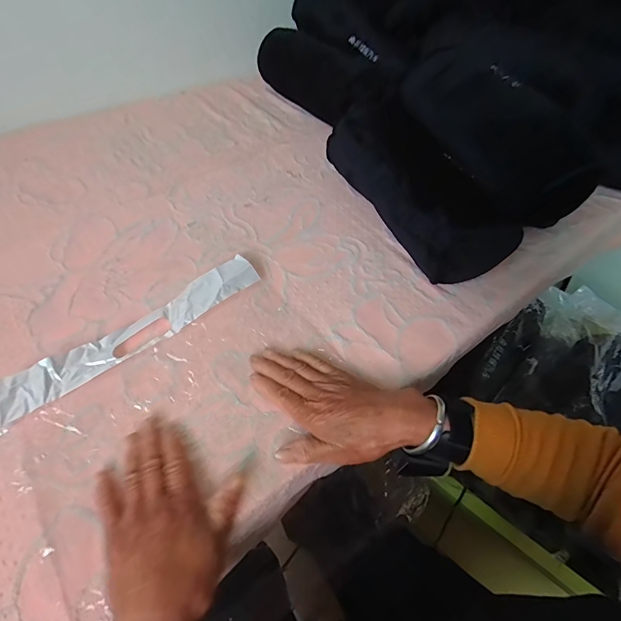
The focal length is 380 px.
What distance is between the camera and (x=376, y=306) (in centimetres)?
47.3

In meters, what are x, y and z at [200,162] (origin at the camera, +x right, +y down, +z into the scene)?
(-0.190, -0.255, 0.659)

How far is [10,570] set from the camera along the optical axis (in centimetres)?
29.4

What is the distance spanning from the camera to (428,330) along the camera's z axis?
1.477 feet

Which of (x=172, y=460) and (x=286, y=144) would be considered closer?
(x=172, y=460)

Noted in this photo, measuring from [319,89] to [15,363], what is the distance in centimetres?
64.7

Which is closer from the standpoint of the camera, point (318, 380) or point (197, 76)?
point (318, 380)

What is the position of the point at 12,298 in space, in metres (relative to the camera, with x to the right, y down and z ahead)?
(-0.356, -0.014, 0.455)

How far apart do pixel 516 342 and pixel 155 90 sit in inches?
38.19

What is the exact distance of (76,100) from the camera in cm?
88.0

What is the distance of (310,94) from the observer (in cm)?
74.0

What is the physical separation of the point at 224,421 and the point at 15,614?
0.198 metres

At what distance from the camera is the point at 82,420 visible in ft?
1.203

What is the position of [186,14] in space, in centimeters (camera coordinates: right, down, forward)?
(-27.3, -65.1, 83.9)

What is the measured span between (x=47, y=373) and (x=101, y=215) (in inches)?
10.82

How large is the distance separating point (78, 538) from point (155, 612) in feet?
0.342

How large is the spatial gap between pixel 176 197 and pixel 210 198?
0.053 meters

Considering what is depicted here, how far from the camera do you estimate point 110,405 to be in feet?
1.240

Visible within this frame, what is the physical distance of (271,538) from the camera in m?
0.685

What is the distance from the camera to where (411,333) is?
1.467ft

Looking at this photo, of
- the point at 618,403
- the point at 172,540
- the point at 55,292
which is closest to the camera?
the point at 172,540

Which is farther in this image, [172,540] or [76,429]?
[76,429]

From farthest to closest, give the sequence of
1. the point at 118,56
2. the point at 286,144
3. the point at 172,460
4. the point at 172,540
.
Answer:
the point at 118,56, the point at 286,144, the point at 172,460, the point at 172,540
